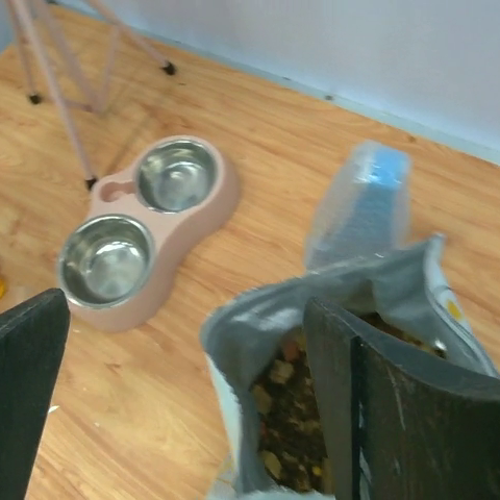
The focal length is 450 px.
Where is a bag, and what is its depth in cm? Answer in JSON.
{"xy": [392, 285], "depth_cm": 31.4}
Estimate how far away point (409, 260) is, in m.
0.30
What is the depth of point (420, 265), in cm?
29.7
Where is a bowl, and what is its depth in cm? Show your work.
Pixel: (177, 172)
Edges: (135, 176), (217, 176)
Apparent size = 217 - 135 = 82 px
Actual size ≈ 11.6 cm
Distance from the camera = focal length * actual size / apparent size = 450 * 11.6 / 82 = 63.7 cm
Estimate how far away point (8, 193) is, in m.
0.73
